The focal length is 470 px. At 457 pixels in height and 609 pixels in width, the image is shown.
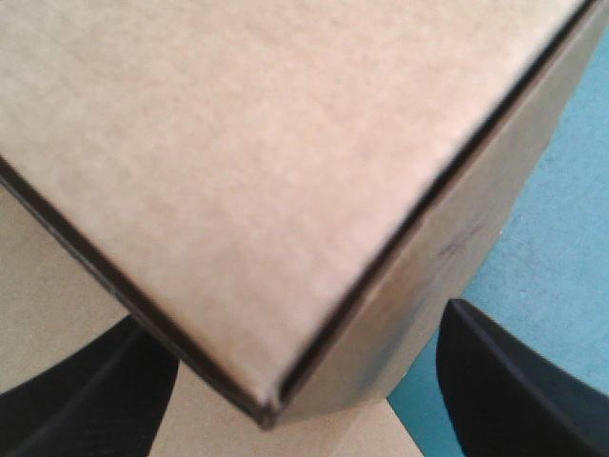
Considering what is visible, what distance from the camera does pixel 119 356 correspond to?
0.09m

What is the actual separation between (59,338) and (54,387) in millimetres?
236

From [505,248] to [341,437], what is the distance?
12.7 centimetres

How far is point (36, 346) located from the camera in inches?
11.17

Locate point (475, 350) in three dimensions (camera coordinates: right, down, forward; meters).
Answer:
(0.036, 0.030, 0.099)

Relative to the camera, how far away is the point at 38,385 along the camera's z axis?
7.7 cm

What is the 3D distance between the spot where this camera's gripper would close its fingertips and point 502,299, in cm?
15.3

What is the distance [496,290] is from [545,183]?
0.06m

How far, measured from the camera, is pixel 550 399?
2.99 inches

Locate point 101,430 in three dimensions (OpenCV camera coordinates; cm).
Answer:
(-3.4, 3.8, 8.0)

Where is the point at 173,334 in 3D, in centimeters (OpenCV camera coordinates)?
(-1.7, 1.7, 6.3)

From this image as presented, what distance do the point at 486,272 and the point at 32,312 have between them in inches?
10.50

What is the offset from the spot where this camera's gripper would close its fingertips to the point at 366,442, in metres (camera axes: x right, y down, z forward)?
(0.029, 0.082, 0.108)

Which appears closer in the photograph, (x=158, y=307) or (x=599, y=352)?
(x=158, y=307)

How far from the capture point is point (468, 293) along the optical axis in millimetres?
243

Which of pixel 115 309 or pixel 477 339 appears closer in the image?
pixel 477 339

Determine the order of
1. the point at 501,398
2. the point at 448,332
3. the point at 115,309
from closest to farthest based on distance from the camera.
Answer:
the point at 501,398
the point at 448,332
the point at 115,309

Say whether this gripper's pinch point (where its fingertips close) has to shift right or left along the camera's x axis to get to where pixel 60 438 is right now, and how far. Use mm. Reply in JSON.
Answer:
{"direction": "left", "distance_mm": 35}

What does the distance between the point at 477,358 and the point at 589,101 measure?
8.74 inches

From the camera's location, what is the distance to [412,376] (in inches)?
9.27

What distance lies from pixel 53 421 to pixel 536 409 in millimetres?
72

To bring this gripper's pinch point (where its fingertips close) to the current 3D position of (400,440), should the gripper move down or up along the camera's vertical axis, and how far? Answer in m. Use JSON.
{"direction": "down", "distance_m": 0.080}

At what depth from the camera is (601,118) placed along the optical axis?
10.11 inches

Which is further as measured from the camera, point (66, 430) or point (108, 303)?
point (108, 303)

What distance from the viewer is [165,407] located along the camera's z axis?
0.371 feet

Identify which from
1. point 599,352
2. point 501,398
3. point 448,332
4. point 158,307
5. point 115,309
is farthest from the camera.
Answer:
point 115,309

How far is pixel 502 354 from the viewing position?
9.1 cm
